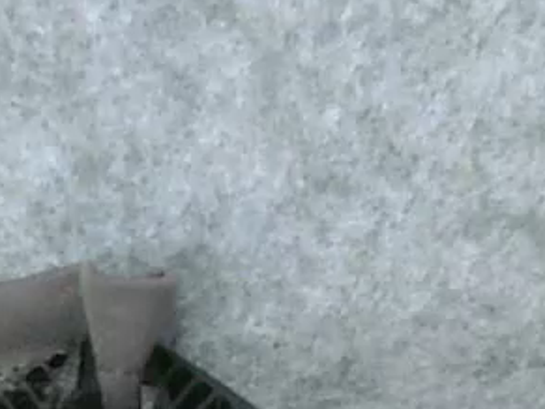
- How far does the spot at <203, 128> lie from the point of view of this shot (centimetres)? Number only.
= 12.0
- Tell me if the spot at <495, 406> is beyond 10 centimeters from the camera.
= yep
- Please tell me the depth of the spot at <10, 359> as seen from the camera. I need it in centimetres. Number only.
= 11.7
